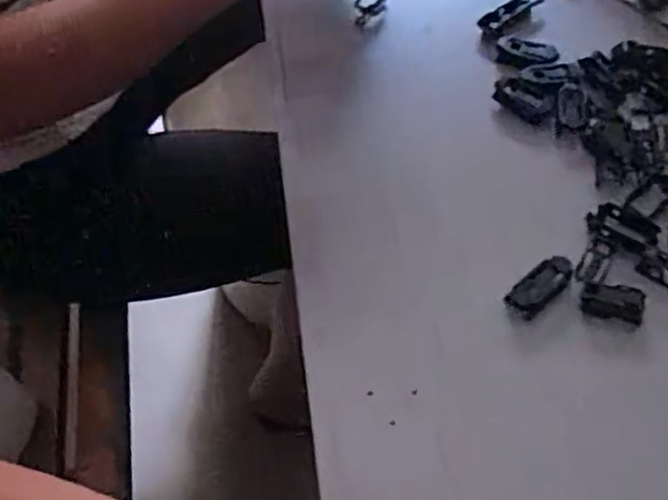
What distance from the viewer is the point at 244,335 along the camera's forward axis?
39.51 inches

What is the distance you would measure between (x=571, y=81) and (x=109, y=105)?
398 mm

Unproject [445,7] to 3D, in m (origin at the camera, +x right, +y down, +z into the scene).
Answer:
(0.098, -0.212, 0.622)

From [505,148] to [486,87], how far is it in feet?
0.195

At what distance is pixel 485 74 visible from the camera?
0.567 meters

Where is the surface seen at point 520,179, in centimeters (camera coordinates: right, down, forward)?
(13.6, -5.1, 50.8)

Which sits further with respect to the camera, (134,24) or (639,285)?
(134,24)

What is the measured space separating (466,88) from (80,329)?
467mm

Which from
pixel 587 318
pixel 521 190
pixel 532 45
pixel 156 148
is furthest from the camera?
pixel 156 148

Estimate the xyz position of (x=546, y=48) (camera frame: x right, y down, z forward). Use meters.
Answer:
(0.175, -0.166, 0.576)

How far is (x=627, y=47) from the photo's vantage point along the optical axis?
22.78 inches

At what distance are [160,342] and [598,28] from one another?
69.3cm

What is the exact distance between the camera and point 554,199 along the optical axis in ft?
1.630

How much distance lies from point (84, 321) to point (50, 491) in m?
0.417

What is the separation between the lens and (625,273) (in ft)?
1.513

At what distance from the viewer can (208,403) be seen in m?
1.007

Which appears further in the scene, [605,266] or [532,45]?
[532,45]

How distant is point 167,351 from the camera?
0.999 meters

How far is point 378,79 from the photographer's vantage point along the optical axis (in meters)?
0.567

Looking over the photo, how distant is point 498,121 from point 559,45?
10.1 cm

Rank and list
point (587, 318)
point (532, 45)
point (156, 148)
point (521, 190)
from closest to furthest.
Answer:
1. point (587, 318)
2. point (521, 190)
3. point (532, 45)
4. point (156, 148)

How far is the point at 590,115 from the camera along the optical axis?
53.5cm
